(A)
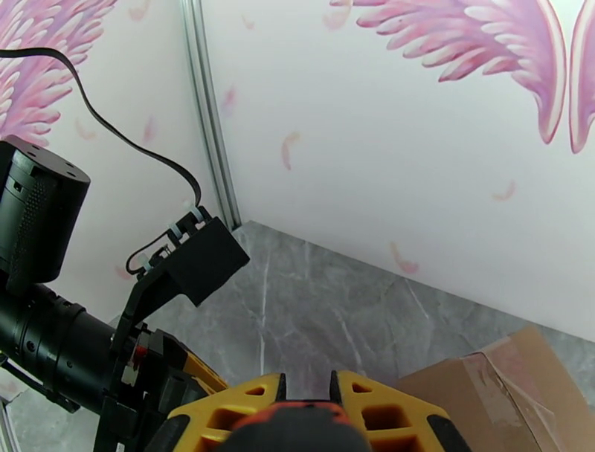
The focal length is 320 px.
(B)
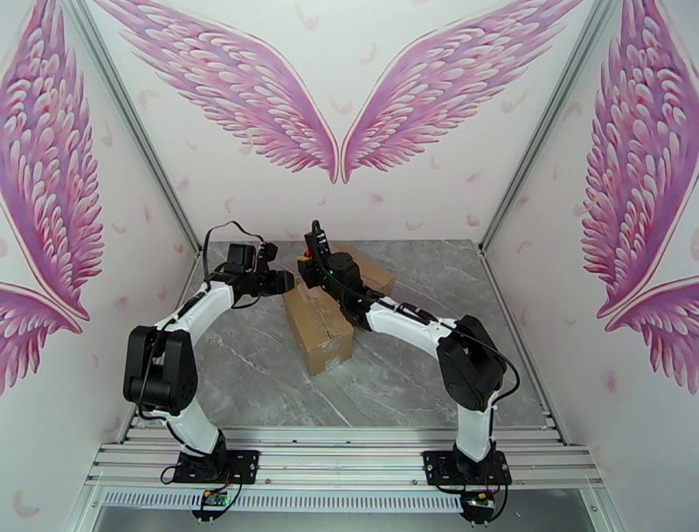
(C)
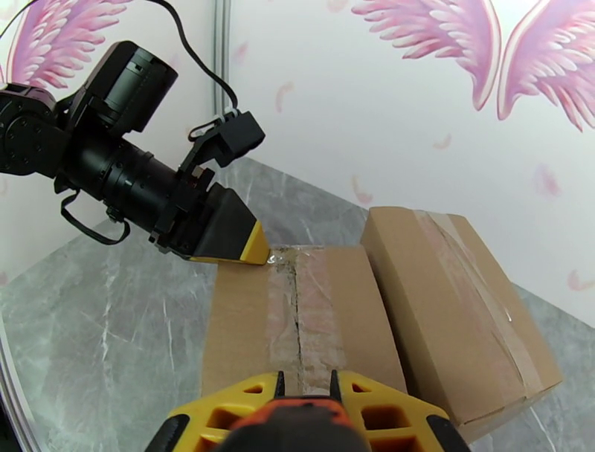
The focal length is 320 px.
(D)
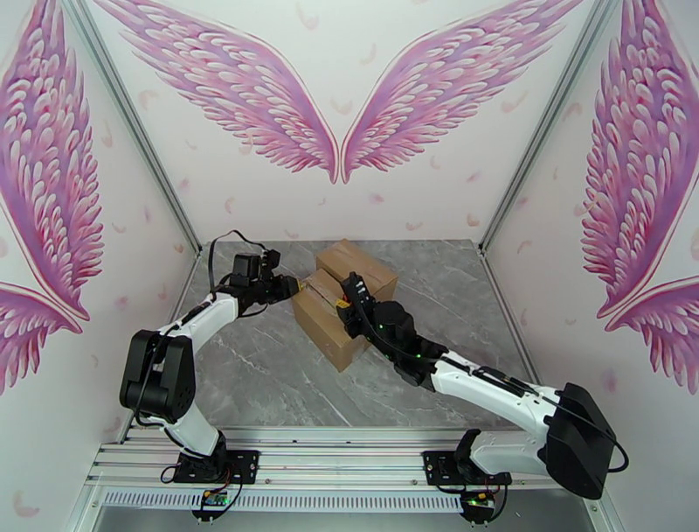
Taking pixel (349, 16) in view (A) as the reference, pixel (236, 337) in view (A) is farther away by 8.5 centimetres.
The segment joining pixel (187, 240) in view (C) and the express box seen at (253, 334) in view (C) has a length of 8.8 centimetres.
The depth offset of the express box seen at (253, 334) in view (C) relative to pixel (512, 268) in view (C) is -28.1 centimetres.
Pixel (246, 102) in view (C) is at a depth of 70.4 centimetres.
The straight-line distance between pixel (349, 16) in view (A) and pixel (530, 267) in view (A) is 41.7 centimetres.
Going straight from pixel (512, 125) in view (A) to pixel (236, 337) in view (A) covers 45.9 centimetres.
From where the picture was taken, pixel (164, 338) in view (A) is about 17.9 centimetres away.
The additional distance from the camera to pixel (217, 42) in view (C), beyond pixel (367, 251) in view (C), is 33.0 centimetres.
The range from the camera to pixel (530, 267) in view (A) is 34.1 centimetres.
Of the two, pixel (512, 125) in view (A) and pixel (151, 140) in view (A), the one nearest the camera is pixel (512, 125) in view (A).
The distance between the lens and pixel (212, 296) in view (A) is 50.2 centimetres.
